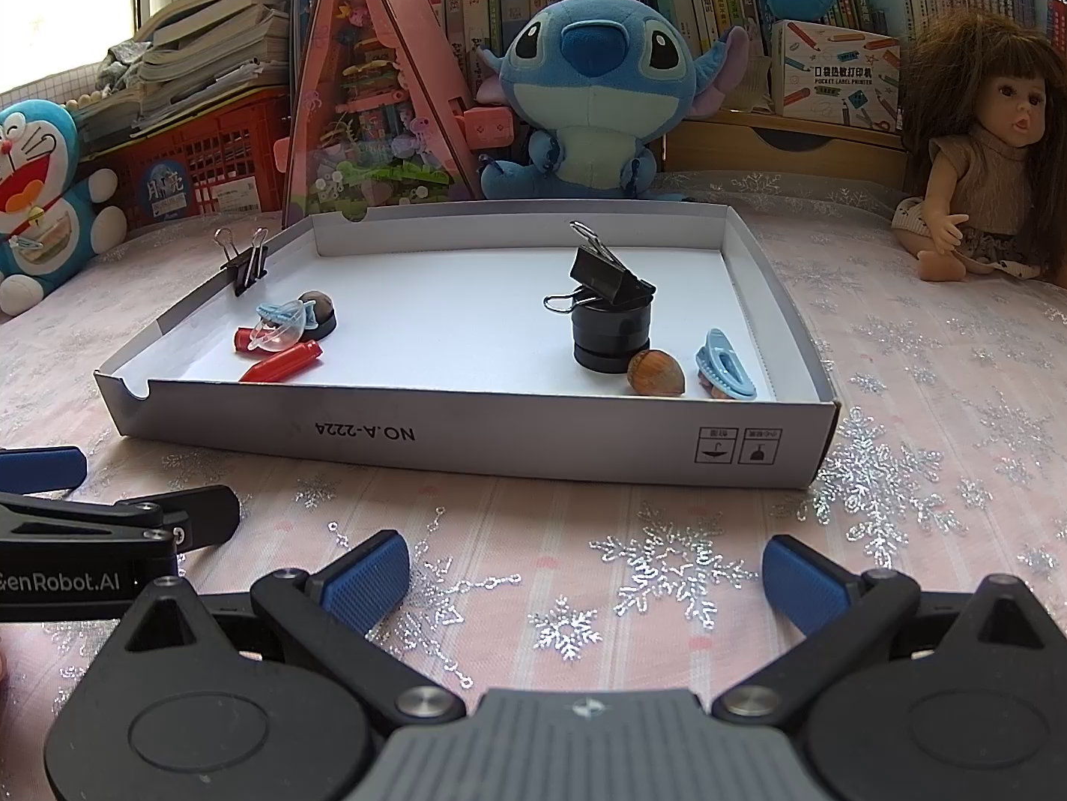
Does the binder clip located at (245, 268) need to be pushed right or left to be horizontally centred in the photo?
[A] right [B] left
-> [A] right
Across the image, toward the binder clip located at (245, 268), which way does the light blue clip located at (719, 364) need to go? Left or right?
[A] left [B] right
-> [A] left
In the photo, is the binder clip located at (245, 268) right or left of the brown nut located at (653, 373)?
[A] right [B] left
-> [B] left
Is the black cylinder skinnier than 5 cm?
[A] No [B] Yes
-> [B] Yes
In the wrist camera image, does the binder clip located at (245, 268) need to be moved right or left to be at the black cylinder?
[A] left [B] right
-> [B] right
